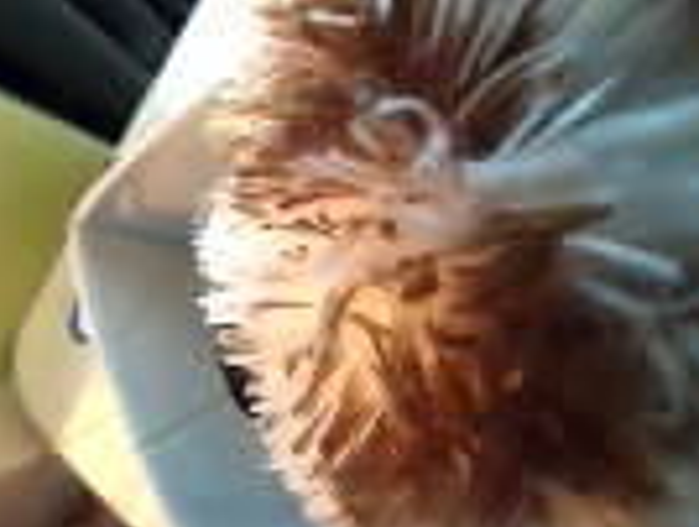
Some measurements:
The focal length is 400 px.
Of the surface at (x=106, y=446) and the surface at (x=195, y=143), the shallower in depth is the surface at (x=195, y=143).
Measured in 3D, the distance from the surface at (x=138, y=326) to the surface at (x=106, y=263) is 41mm.
In this photo, of the surface at (x=195, y=216) and the surface at (x=164, y=200), the more distant one is the surface at (x=195, y=216).
The distance between the lens and the surface at (x=106, y=263) is 211mm.
The surface at (x=195, y=143) and the surface at (x=164, y=200) sit about 49mm from each other.
The surface at (x=138, y=326) is at a depth of 217mm.
